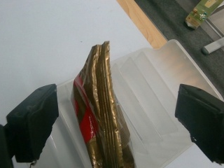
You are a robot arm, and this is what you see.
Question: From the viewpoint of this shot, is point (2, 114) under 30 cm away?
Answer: Yes

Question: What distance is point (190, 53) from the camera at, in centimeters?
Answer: I'd estimate 117.1 cm.

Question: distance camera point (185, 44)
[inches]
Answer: Roughly 47.0 in from the viewpoint.

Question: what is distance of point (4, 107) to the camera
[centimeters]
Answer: 22.7 cm.

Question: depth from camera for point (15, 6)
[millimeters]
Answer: Somewhere near 296 mm.

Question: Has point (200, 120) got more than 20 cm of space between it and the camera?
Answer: No

